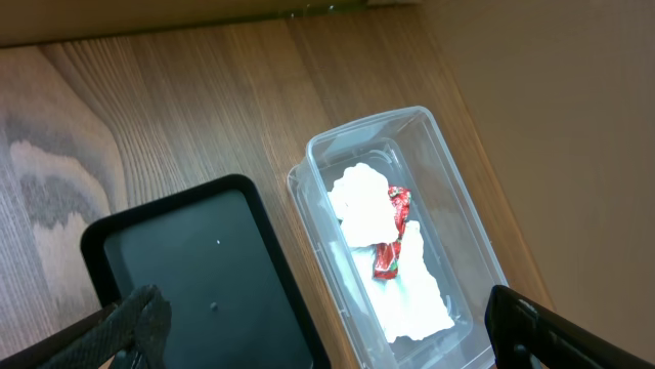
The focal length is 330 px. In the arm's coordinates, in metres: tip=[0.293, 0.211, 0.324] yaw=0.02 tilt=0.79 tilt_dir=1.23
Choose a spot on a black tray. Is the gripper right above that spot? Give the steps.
Black tray: at (189, 244)
Going straight down, the gripper lands at: (233, 281)
Gap right in the picture: about -0.053 m
Gap up in the picture: about 0.042 m
Picture right, in the arm's axes = (cos(yaw), sin(yaw)) = (cos(0.02), sin(0.02)) = (1.000, 0.020)
Picture up, in the arm's axes = (-sin(yaw), cos(yaw)) = (-0.020, 1.000)
Move = gap right * picture right + gap up * picture up = -0.053 * (1.000, 0.020) + 0.042 * (-0.020, 1.000) = (-0.054, 0.041) m
Target = tip + move = (0.293, 0.211) + (-0.054, 0.041) = (0.239, 0.252) m
Length of the move = sqrt((-0.054)^2 + 0.041^2) = 0.068 m
Lined up (within 0.02 m)? 0.068 >= 0.02, so no
